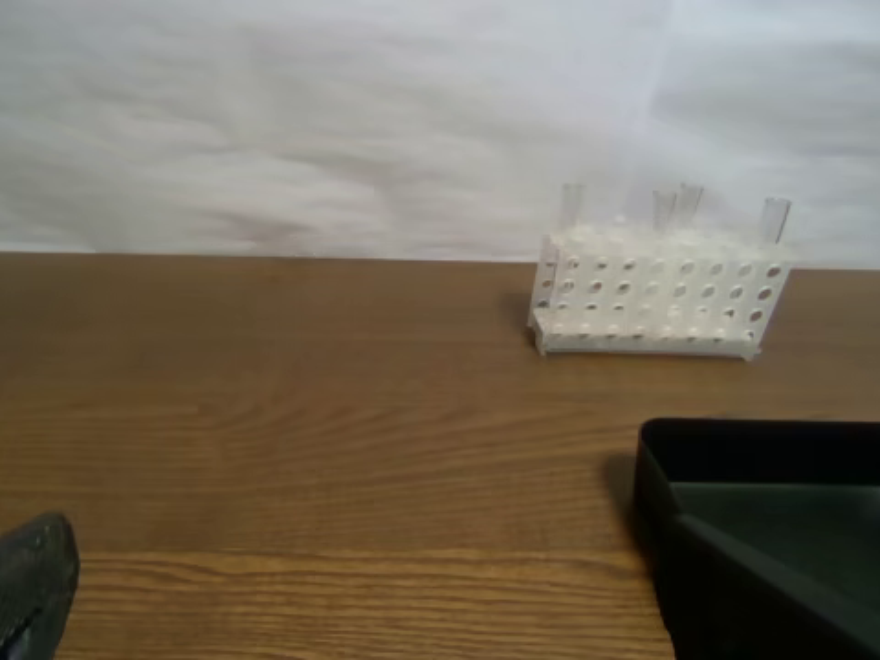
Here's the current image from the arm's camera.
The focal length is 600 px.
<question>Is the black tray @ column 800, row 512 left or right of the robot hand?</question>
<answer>Right</answer>
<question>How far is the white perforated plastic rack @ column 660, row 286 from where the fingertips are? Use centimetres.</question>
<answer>42.7 centimetres</answer>
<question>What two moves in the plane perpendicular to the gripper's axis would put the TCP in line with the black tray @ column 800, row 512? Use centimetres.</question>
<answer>Right: 24.3 centimetres, down: 16.5 centimetres</answer>
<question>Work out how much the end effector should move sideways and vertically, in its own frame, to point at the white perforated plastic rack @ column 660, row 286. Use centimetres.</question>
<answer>Right: 21.8 centimetres, down: 9.5 centimetres</answer>
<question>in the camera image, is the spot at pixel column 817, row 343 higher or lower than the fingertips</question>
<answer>Higher</answer>
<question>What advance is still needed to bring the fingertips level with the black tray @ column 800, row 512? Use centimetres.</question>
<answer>19.0 centimetres</answer>
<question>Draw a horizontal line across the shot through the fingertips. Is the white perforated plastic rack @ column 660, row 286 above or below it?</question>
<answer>Above</answer>
